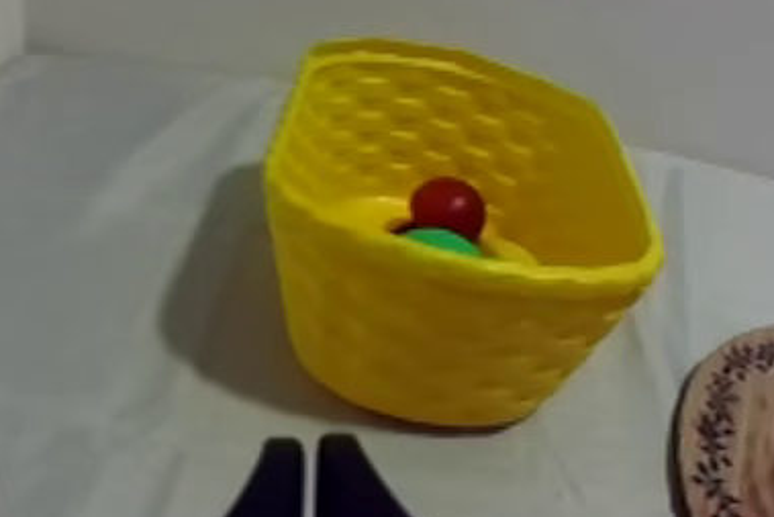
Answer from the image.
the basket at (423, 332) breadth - 15.8 cm
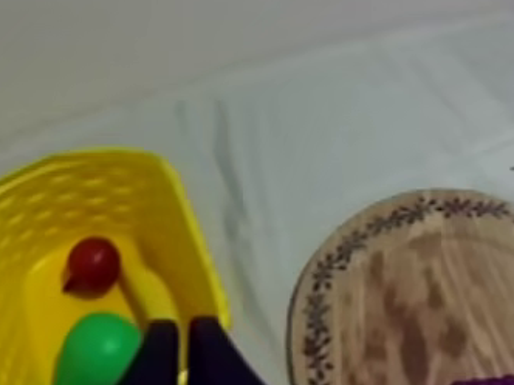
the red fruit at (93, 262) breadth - 5.1 cm
